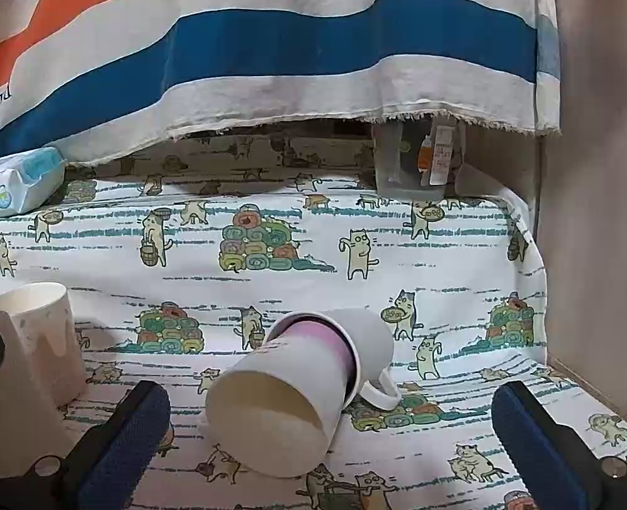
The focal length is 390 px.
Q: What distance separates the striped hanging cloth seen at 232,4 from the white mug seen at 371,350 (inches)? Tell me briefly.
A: Somewhere around 12.6 inches.
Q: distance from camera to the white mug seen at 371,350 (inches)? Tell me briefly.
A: Around 11.5 inches.
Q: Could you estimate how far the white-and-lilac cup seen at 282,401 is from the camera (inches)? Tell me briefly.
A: Looks like 8.4 inches.
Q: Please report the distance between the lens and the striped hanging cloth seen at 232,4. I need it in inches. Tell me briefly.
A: 11.2 inches from the camera.
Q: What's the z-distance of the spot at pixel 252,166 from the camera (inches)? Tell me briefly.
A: Roughly 19.4 inches.
